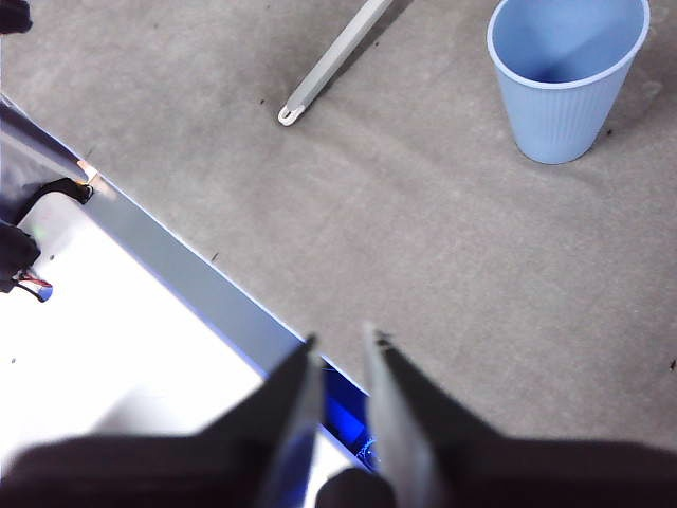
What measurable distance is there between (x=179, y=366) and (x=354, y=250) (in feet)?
0.584

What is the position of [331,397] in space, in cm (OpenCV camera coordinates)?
(-1.1, 10.7, 35.3)

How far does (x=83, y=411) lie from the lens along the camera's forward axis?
41.8 centimetres

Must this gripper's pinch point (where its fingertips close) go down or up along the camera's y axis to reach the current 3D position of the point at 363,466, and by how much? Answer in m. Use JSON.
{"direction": "down", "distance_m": 0.119}

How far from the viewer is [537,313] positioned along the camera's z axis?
32.3 centimetres

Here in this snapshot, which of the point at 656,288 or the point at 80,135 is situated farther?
the point at 80,135

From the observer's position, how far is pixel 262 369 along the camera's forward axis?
0.380 meters

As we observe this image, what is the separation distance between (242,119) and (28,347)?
30.3 cm

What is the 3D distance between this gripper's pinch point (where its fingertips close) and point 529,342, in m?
0.225

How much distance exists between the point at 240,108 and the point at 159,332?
0.228 m

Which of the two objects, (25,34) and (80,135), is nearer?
(80,135)

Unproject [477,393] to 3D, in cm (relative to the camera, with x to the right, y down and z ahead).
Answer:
(8.7, 9.4, 32.0)

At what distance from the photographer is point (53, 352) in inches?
17.67

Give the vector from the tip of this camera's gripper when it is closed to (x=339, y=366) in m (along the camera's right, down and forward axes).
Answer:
(-0.006, 0.060, 0.224)

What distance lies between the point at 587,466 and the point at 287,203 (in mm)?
379

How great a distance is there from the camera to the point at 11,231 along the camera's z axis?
0.467 meters

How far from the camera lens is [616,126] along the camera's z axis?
34.5 centimetres

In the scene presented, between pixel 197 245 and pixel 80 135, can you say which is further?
pixel 80 135

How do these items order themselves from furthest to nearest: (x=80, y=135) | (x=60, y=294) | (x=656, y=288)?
(x=80, y=135)
(x=60, y=294)
(x=656, y=288)

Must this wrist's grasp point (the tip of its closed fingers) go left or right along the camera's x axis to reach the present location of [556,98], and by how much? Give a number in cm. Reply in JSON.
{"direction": "right", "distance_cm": 11.7}

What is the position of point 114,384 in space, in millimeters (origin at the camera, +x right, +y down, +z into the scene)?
(-202, 115, 417)

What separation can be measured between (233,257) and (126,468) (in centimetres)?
37.5

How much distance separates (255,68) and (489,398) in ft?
1.242

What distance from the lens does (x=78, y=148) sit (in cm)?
53.4

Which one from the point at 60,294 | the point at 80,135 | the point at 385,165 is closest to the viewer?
the point at 385,165

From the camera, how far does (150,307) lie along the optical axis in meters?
0.431

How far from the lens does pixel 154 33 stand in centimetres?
55.6
